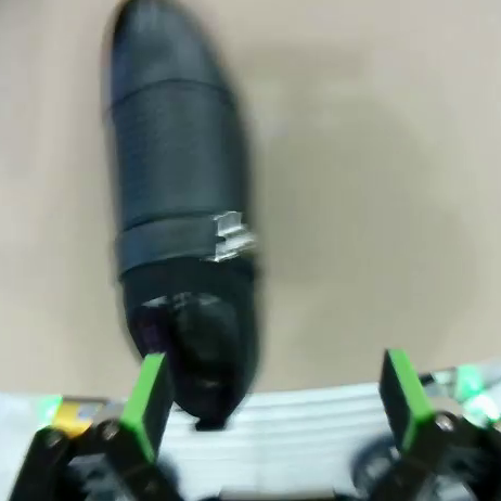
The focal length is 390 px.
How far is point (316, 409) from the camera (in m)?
0.533
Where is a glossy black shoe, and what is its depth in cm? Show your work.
Position in the image: (180, 149)
Edges: (119, 213), (248, 206)
Apparent size = √((248 - 119)² + (213 - 206)²) = 129 px
Actual size ≈ 7.1 cm
Distance = focal length · actual size / apparent size = 390 · 7.1 / 129 = 21.5 cm
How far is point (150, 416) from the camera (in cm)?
10.7
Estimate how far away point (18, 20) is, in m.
0.208
